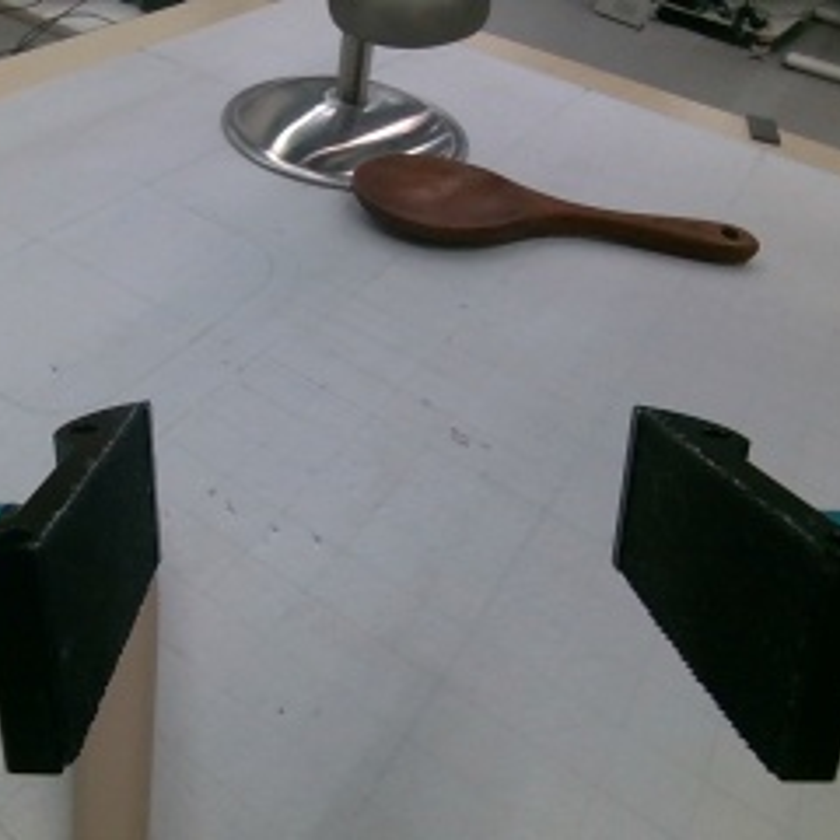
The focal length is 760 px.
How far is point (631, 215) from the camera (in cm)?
39.9
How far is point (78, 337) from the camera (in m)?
0.305
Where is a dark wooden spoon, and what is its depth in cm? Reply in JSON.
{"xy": [435, 201], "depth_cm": 38.8}
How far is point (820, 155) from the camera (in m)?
0.541
